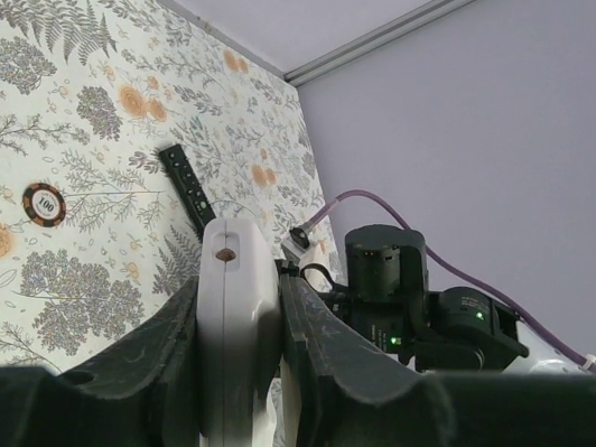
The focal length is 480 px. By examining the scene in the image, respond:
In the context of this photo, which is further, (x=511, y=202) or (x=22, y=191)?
(x=511, y=202)

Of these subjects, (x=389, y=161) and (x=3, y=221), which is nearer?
(x=3, y=221)

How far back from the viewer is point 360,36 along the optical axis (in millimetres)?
961

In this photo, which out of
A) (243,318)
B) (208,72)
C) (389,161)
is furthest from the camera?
(389,161)

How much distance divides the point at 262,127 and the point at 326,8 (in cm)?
23.8

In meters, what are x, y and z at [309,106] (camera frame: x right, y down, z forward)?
(0.023, -0.250, 1.042)

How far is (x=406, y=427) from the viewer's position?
0.138ft

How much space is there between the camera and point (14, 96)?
40.4 cm

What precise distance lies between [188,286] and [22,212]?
323mm

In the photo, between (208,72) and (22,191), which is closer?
(22,191)

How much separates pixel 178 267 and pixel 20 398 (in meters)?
0.514

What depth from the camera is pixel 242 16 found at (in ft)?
2.653

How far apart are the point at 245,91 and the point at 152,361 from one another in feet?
2.536

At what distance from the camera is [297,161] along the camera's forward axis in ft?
3.000

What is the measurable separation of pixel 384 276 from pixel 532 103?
58.8 cm

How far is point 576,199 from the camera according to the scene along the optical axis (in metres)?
0.810

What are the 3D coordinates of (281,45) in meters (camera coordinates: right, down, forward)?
(-0.033, -0.342, 0.927)

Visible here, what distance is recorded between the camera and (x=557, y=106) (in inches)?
32.67

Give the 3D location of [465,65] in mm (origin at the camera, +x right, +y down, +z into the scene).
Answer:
(301, -286, 900)

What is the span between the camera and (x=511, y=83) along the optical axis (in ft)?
2.833

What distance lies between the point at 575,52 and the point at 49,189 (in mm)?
826

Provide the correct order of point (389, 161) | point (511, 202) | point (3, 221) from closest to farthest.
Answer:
1. point (3, 221)
2. point (511, 202)
3. point (389, 161)

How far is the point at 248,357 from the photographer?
4.20 inches
